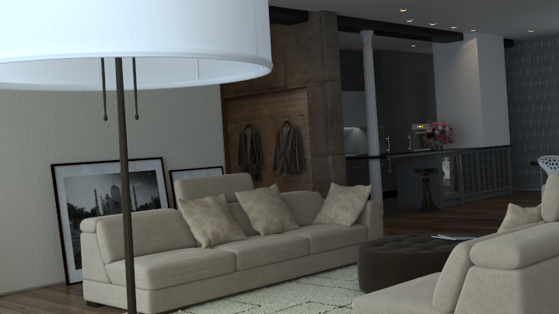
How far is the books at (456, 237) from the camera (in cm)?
546.1
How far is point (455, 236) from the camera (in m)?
5.448
